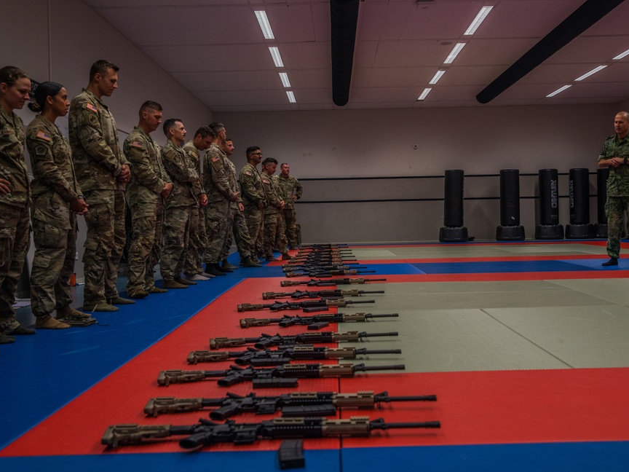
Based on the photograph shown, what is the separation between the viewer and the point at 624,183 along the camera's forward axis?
23.0 feet

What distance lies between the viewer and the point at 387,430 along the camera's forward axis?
1.87 m

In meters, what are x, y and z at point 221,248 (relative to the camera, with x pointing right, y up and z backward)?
(-1.37, -0.19, -7.62)

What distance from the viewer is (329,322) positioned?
370 cm

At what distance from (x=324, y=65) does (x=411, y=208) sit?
640cm

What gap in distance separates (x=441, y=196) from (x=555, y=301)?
39.0 feet

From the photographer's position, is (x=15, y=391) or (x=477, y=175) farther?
(x=477, y=175)

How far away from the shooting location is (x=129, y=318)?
4.16 m

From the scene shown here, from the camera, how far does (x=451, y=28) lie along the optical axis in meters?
9.00

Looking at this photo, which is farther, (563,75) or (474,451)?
(563,75)

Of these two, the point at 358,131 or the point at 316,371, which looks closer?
the point at 316,371

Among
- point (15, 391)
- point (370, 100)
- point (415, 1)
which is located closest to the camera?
point (15, 391)

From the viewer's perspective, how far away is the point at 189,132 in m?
13.0

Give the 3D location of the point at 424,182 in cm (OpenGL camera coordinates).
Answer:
(339, 166, -1610)

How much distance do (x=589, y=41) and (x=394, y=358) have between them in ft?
31.4

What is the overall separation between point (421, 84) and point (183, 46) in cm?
618

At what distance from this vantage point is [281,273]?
748cm

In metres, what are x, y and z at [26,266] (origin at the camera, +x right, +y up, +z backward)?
(-3.27, -0.34, -5.86)

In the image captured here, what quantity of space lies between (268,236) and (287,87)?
4.49m

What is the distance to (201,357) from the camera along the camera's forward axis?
2.78 m

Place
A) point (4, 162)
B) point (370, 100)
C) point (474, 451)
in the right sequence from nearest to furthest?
point (474, 451) < point (4, 162) < point (370, 100)

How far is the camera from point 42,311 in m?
3.75

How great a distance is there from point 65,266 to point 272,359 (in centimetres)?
235
